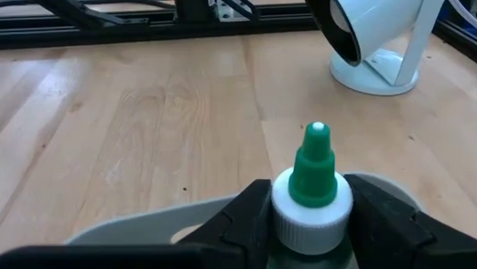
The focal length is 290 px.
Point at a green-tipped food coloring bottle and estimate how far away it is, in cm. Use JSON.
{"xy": [313, 184], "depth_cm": 8.0}
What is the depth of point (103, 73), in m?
0.27
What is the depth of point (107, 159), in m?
0.20
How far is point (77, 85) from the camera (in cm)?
25.9
